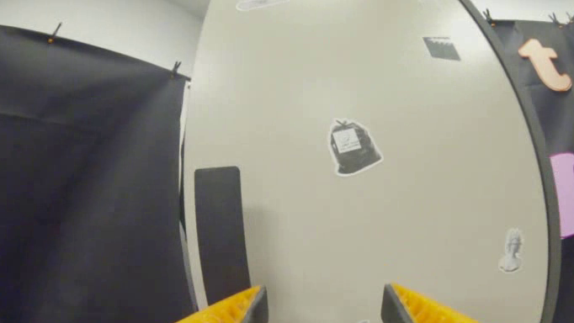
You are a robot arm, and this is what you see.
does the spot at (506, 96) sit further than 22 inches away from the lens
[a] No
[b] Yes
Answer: a
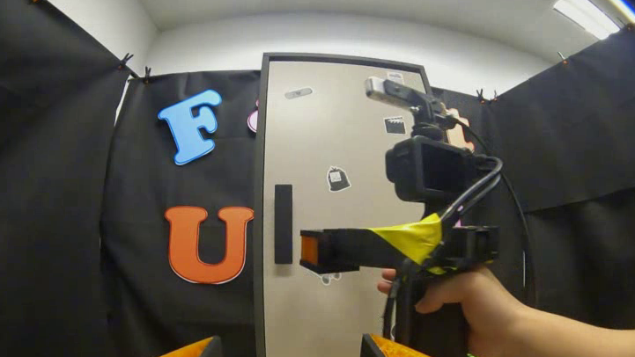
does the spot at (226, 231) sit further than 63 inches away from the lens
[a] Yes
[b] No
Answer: b
